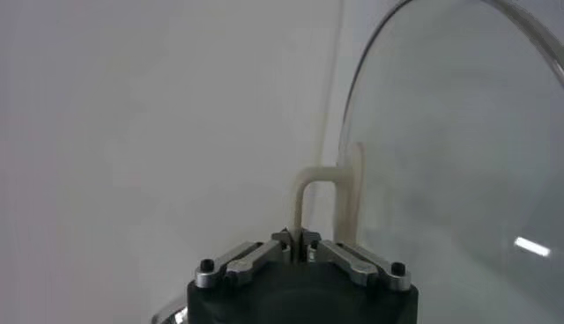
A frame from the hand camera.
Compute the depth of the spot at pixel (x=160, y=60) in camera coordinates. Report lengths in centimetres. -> 47.3 centimetres
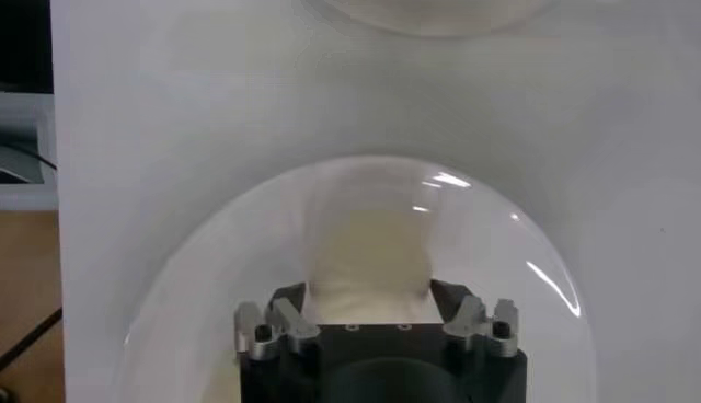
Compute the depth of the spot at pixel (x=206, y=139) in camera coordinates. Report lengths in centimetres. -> 23.6 centimetres
